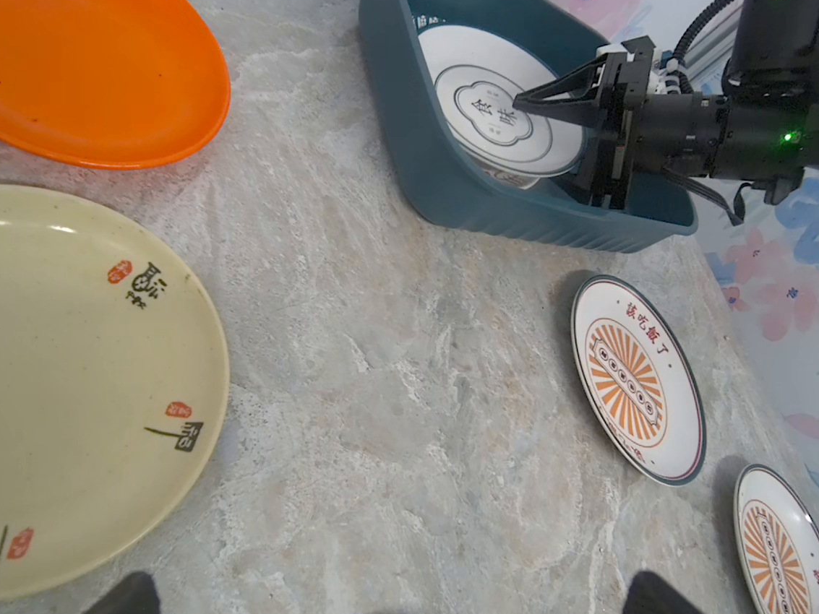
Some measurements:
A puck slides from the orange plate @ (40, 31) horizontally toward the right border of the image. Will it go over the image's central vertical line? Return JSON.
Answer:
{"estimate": "yes"}
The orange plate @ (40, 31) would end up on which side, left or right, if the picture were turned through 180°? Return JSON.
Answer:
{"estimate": "right"}
